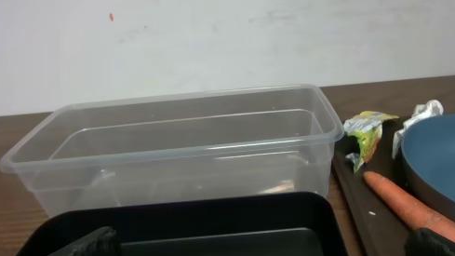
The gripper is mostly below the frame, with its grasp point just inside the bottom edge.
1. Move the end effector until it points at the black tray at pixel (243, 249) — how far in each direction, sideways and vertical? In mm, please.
left: 20, down: 150
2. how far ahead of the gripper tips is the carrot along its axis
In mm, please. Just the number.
152
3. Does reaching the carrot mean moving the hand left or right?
right
